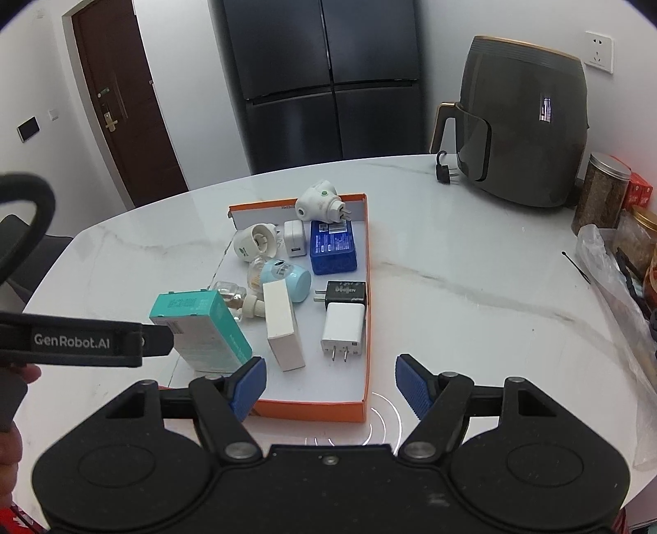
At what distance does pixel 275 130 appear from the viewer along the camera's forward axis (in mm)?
1285

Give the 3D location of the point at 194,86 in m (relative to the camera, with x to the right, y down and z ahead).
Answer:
(-0.609, -0.899, 1.053)

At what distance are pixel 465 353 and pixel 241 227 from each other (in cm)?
40.2

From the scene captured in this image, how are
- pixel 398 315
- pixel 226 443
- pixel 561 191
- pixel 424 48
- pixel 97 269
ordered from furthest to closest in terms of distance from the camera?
pixel 424 48 > pixel 97 269 > pixel 561 191 > pixel 398 315 > pixel 226 443

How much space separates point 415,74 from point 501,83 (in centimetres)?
103.3

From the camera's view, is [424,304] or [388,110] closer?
[424,304]

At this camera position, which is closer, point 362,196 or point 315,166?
point 362,196

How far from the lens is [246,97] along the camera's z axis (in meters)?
1.167

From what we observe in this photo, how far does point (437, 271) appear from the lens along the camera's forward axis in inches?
15.24

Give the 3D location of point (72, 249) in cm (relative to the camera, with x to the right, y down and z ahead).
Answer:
(-72.2, -10.7, 62.6)

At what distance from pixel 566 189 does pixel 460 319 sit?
0.355 meters

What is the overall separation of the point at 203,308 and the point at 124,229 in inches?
22.75

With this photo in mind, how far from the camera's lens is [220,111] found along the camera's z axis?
115.9 cm

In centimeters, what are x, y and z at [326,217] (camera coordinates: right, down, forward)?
(-0.6, -9.5, 41.1)

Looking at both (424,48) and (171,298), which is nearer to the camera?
(171,298)

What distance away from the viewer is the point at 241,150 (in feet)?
4.309

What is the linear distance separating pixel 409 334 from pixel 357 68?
1290 mm

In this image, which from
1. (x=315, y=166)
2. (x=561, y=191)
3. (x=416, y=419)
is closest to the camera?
(x=416, y=419)

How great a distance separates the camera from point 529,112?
34.3 cm

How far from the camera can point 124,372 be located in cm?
32.6

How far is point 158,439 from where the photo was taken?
5.4cm

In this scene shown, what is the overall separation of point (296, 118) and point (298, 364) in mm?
1283

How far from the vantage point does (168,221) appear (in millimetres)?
601
